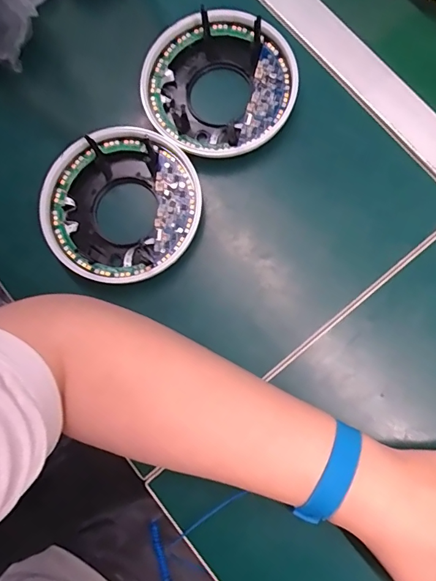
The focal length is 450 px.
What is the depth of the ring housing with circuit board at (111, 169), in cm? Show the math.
Opposite edges: (38, 204), (202, 204)
True size ≈ 13.6 cm
Size in pixels = 202 − 38 = 164 px
Distance from the camera = focal length × true size ÷ size in pixels = 450 × 13.6 ÷ 164 = 37.3 cm
